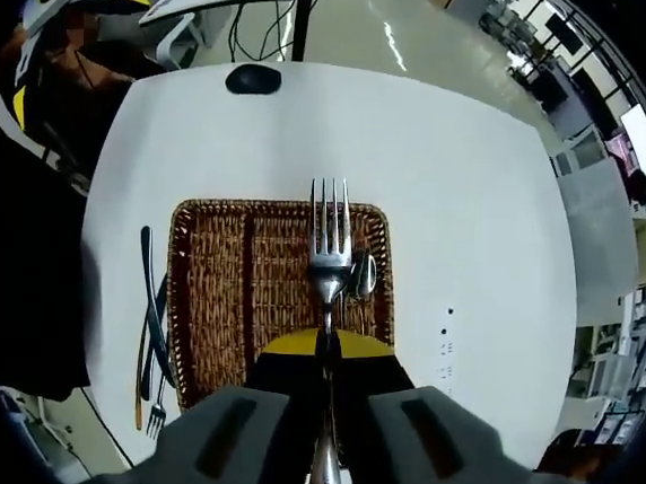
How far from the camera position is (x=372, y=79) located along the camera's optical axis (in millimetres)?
395

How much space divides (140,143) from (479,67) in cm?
350.6

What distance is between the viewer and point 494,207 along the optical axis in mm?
381

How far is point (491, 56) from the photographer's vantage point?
2.18 meters

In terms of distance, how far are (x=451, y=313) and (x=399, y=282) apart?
4.20 inches

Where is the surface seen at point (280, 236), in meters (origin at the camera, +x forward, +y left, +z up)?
(0.299, 0.053, 0.007)

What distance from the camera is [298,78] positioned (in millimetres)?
367

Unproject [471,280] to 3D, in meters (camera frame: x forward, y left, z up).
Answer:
(0.339, -0.245, -0.067)

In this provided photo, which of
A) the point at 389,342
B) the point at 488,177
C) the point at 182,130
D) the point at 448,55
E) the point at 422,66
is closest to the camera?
the point at 389,342

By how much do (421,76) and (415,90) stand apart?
1818mm

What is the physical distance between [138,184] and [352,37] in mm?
2333

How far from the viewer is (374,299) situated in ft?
0.97

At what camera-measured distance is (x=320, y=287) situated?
0.439ft

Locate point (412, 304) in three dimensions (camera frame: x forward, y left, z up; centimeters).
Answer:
(31.5, -12.7, -8.9)

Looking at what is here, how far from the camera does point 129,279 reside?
0.26 meters

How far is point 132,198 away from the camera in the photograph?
27.9 centimetres

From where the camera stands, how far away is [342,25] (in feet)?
5.46

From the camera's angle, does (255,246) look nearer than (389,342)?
No

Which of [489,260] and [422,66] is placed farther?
[422,66]

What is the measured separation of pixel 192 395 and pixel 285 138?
39.1 centimetres

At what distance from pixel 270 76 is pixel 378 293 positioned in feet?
1.28

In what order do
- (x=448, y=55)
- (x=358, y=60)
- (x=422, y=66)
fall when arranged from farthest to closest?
(x=448, y=55), (x=422, y=66), (x=358, y=60)

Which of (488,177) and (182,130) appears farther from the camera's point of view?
(488,177)
